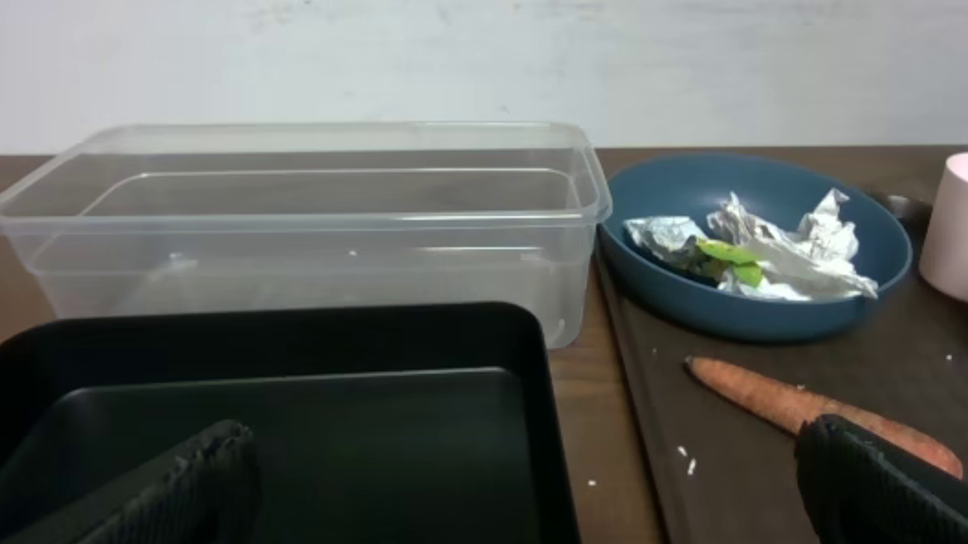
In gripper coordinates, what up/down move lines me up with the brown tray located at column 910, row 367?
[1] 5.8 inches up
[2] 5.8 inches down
[2]
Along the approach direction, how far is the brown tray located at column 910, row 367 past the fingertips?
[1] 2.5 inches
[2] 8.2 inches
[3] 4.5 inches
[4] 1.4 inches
[2]
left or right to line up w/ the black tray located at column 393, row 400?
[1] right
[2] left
[2]
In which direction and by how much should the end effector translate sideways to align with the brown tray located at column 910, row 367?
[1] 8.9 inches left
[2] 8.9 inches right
[2]
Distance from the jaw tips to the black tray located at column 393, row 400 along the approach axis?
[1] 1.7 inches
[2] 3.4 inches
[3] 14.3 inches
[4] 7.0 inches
[4]
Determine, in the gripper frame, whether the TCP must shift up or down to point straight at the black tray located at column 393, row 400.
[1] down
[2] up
[1]
